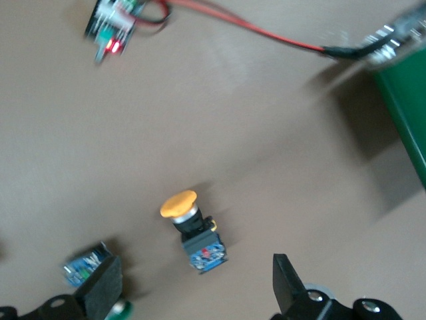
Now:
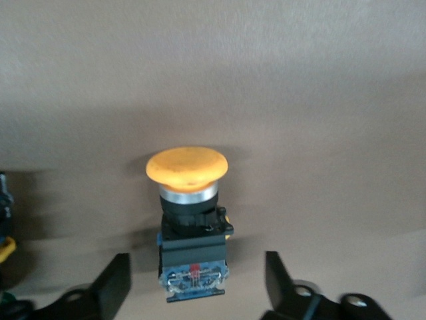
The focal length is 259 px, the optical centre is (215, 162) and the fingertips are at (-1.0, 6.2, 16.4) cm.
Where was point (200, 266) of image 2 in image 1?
[206, 249]
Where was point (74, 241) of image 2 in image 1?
[146, 263]
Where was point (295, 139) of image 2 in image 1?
[232, 164]
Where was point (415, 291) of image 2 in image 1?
[375, 215]
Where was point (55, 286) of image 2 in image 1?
[147, 290]
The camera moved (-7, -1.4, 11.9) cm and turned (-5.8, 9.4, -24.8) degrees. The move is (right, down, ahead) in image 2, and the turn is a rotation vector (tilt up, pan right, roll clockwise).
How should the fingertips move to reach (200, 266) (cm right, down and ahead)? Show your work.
Same point in image 1: (206, 249)
Lens distortion: small
Without the rotation = (206, 249) rotated by (5.8, -9.4, 24.8) degrees = (134, 203)
Disparity in x = 134 − 200 = -66 px
Pixels from centre = 134 − 215 = -81 px
Depth = (focal length × move right − pixels from centre × move ahead) / disparity = (259 × (-7) − (-81) × 11.9) / (-66) = (-1813 − (-963.9)) / (-66) = -849.1 / (-66) = 12.9 cm
Right of the camera = (x − centre x) × depth / focal length = (200 − 215) × 12.9 / 259 = -0.7 cm
Down from the camera = (y − centre y) × depth / focal length = (266 − 162) × 12.9 / 259 = 5.2 cm
Offset = (right, down, depth) − fingertips = (-0.7, 5.2, 12.9) − (-1.0, 6.2, 16.4) = (0.3, -1.0, -3.5) cm
Would the fingertips close on that exact spot? maybe
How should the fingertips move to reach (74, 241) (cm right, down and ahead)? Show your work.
Same point in image 1: (146, 263)
Lens distortion: small
Without the rotation = (146, 263) rotated by (5.8, -9.4, 24.8) degrees = (69, 192)
Disparity in y = 192 − 241 = -49 px
Pixels from centre = 192 − 162 = 30 px
Depth = (focal length × move down − pixels from centre × move ahead) / disparity = (259 × (-1.4) − 30 × 11.9) / (-49) = (-362.6 − 357) / (-49) = -719.6 / (-49) = 14.7 cm
Right of the camera = (x − centre x) × depth / focal length = (74 − 215) × 14.7 / 259 = -8.0 cm
Down from the camera = (y − centre y) × depth / focal length = (241 − 162) × 14.7 / 259 = 4.5 cm
Offset = (right, down, depth) − fingertips = (-8.0, 4.5, 14.7) − (-1.0, 6.2, 16.4) = (-7.0, -1.7, -1.7) cm
Would the fingertips close on that exact spot? no
